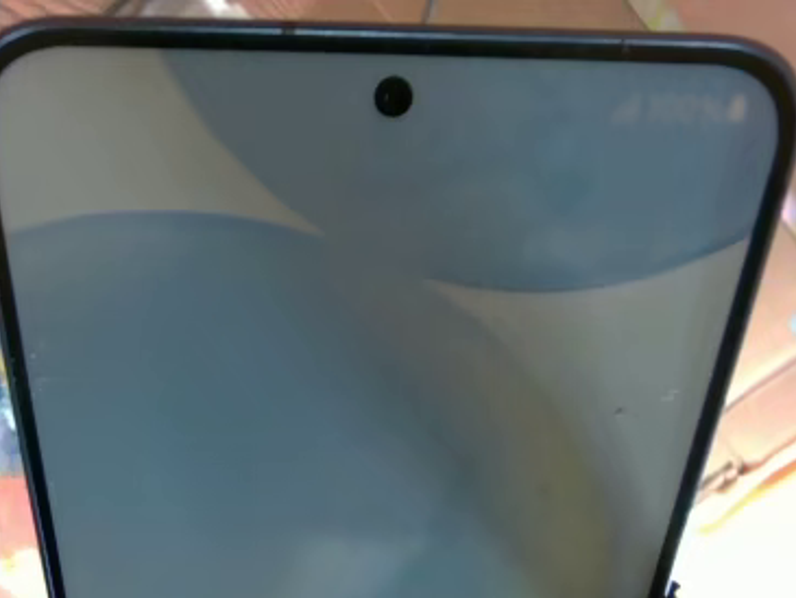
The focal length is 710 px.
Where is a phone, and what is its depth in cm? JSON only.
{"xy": [376, 249], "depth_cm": 6.8}
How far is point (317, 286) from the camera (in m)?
0.070
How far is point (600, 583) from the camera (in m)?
0.084
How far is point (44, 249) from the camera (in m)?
0.069
